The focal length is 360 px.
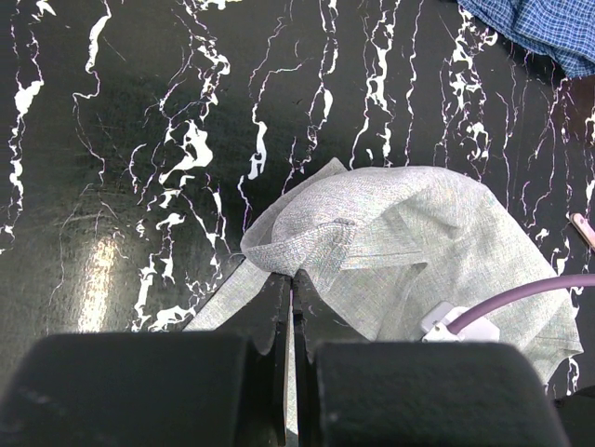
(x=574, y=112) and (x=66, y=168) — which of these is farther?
(x=574, y=112)

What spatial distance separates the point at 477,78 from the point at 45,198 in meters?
0.437

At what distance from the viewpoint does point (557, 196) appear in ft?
1.438

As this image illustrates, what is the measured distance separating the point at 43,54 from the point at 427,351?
0.342 m

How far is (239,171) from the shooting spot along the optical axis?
1.031 feet

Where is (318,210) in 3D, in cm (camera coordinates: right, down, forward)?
(1.0, -0.8, 18.0)

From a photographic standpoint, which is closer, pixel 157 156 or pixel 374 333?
pixel 374 333

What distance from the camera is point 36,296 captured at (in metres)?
0.264

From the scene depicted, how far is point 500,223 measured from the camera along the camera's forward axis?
30.8 centimetres

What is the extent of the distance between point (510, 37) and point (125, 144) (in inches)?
17.06

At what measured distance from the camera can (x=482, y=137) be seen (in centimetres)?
40.3

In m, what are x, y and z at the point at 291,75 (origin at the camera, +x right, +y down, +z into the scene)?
(-0.007, -0.138, 0.332)

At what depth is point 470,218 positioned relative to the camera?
307mm

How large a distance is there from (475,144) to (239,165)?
26.4 cm

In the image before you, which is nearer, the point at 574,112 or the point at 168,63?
the point at 168,63

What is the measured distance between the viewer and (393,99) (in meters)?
0.366

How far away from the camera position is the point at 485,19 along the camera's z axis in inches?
15.90

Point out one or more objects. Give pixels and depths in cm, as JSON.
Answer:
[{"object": "cloth", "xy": [419, 233], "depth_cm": 30.8}]
